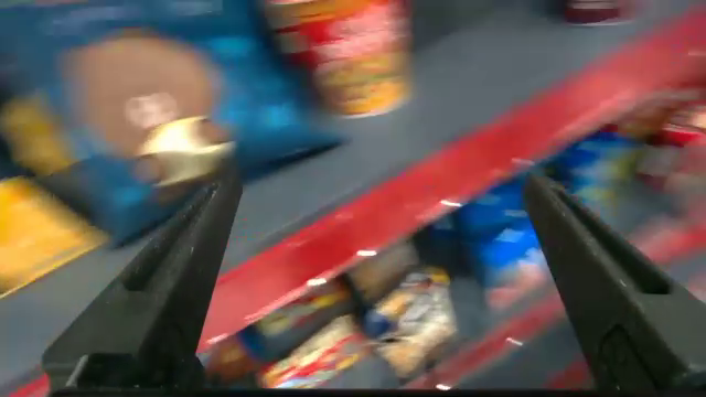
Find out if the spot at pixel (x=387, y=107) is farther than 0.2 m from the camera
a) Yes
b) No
a
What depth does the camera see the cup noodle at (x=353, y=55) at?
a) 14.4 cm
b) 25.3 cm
b
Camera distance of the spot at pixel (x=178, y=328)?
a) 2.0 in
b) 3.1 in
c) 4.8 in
b
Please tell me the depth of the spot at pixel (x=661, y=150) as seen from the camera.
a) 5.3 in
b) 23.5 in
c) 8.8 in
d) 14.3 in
b
